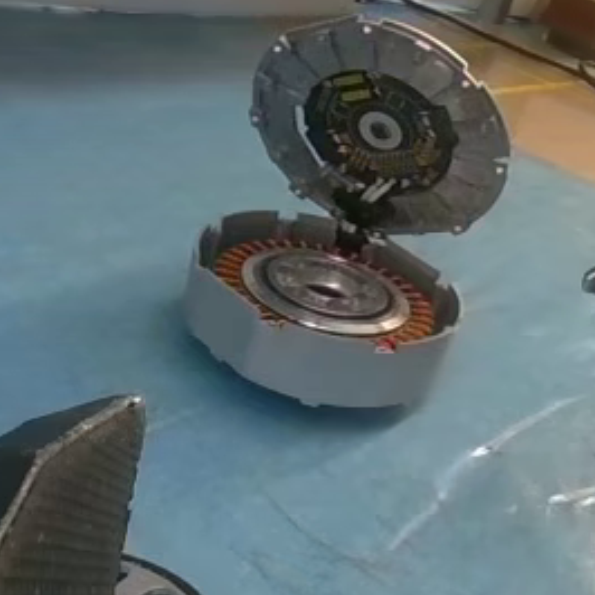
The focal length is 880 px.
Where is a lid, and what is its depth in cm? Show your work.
Pixel: (379, 128)
Endpoints: (259, 65), (502, 186)
Size in pixels = √((502 - 259)² + (186 - 65)²) = 271 px
Real size ≈ 9.3 cm
Depth = focal length · real size / size in pixels = 880 · 9.3 / 271 = 30.2 cm
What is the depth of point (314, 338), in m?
0.265
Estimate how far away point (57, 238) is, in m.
0.347
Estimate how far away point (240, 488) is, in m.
0.244
